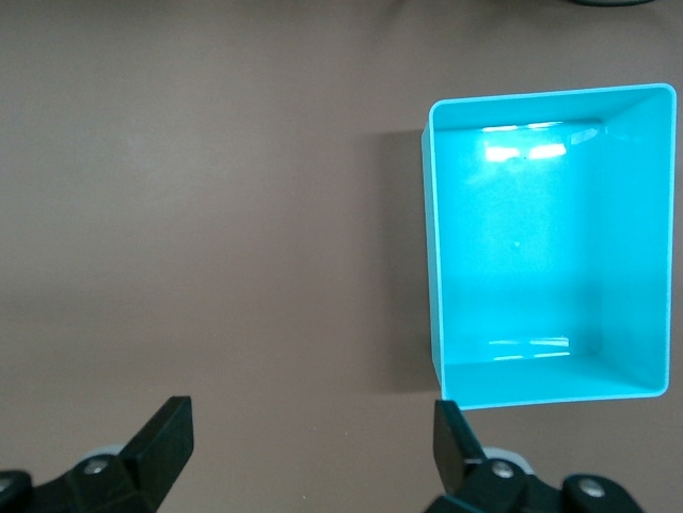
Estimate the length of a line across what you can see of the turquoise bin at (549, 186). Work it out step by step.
Real span: about 31.7 cm
Opposite edges: (547, 93), (561, 401)
Span in the image = sqrt((561 - 547)^2 + (401 - 93)^2) = 308 px
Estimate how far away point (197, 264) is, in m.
0.523
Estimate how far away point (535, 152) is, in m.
0.502
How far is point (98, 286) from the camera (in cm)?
52.7
